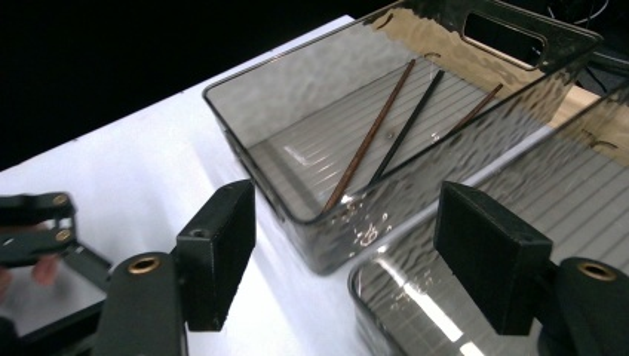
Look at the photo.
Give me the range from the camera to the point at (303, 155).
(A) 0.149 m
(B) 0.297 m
(B) 0.297 m

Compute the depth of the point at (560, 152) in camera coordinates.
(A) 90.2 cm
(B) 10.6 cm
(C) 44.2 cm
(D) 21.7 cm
(D) 21.7 cm

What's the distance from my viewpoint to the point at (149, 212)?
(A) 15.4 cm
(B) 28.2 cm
(B) 28.2 cm

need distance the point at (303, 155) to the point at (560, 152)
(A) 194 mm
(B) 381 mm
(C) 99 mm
(A) 194 mm

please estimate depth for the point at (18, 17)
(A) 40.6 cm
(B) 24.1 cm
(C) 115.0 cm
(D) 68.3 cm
(A) 40.6 cm

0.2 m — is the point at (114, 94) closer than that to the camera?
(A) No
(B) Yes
(A) No

